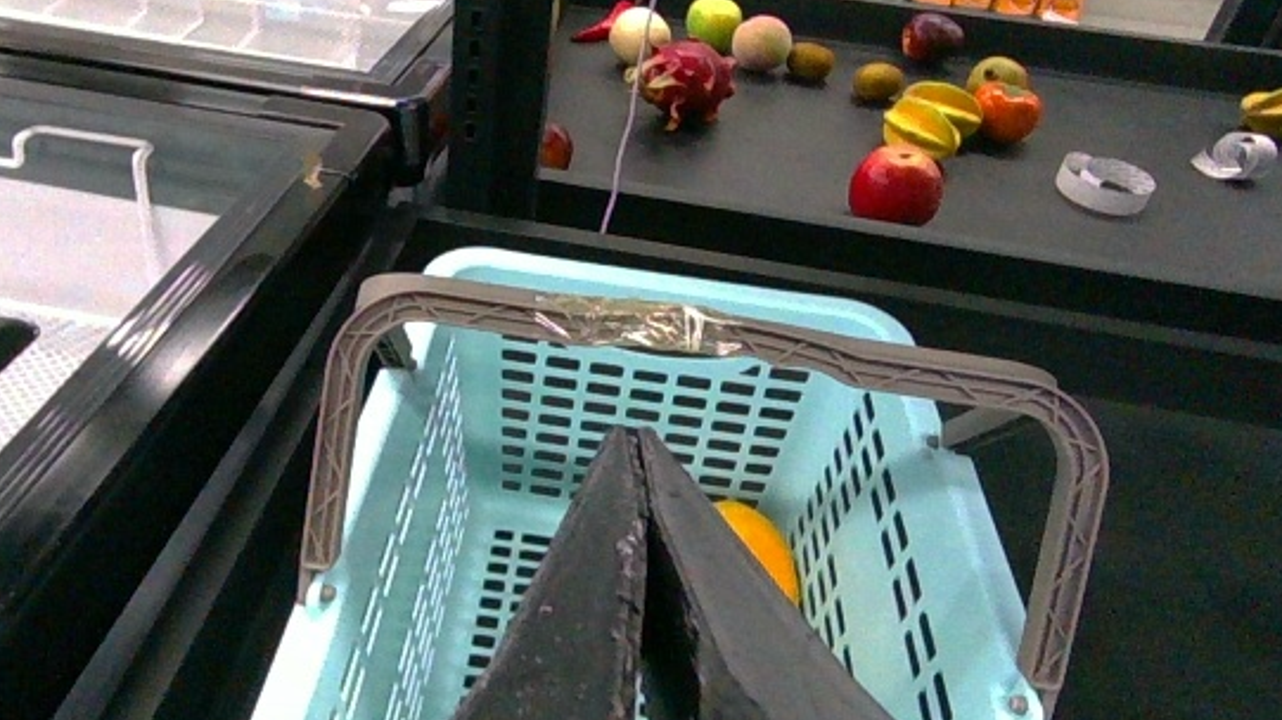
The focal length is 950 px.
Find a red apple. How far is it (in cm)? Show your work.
Position in the image: (896, 183)
Edge pixels: (849, 184), (941, 184)
Span in the image = 941 - 849 = 92 px
Real span ≈ 9.6 cm
Depth = focal length * real span / span in the image = 950 * 9.6 / 92 = 99.1 cm
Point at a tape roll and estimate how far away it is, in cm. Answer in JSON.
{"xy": [1112, 188], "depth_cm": 114.2}
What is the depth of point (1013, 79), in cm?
128.5
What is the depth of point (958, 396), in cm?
33.9
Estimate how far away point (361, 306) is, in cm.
35.1
